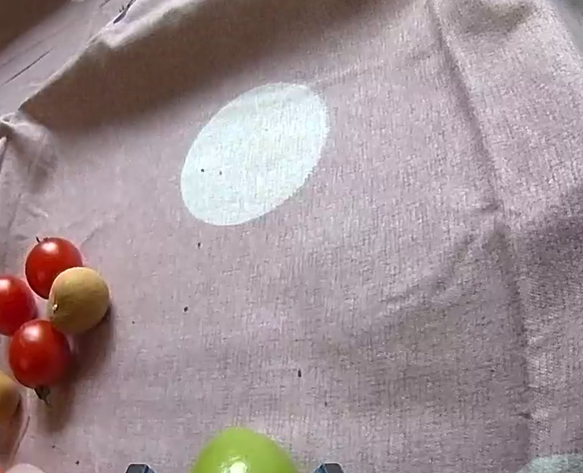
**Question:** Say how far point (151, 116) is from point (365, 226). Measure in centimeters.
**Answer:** 13.8 centimeters

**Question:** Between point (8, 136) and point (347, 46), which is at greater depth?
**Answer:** point (8, 136)

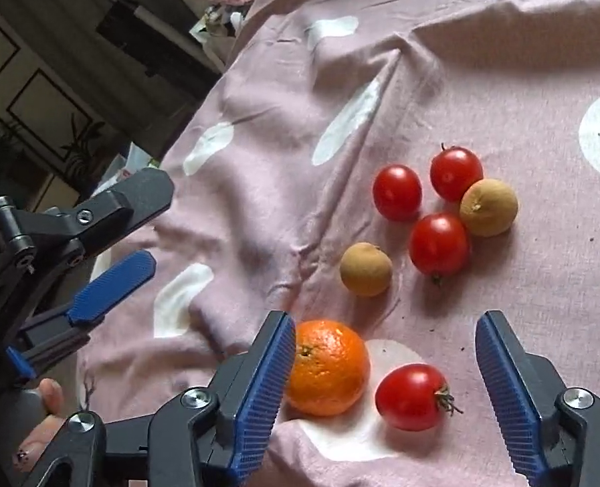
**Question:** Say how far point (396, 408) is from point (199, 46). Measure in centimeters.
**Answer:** 138.0 centimeters

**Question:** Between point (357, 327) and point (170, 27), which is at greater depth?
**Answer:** point (170, 27)

